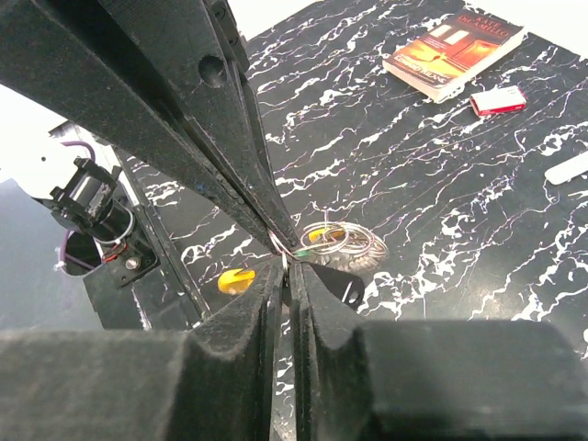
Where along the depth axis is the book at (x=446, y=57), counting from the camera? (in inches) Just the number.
23.7
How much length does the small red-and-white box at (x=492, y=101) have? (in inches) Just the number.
3.0
